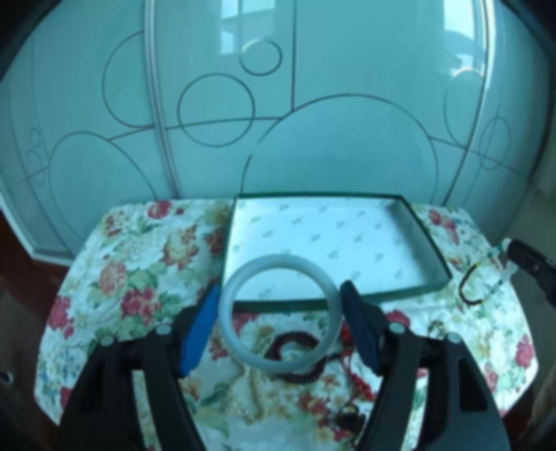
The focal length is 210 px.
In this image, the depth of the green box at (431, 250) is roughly twenty-nine centimetres.
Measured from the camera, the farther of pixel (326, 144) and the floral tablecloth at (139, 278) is pixel (326, 144).
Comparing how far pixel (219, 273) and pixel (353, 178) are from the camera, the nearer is pixel (219, 273).
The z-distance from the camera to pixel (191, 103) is thirty-two centimetres.
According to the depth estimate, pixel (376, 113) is thirty-four centimetres from the camera.
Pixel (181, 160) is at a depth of forty centimetres.
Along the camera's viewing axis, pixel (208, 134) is thirty-seven centimetres out.
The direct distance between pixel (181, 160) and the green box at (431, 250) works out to fifty-one centimetres.
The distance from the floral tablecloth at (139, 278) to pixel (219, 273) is thirteen centimetres.
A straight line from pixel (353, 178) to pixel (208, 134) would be thirty-two centimetres long.
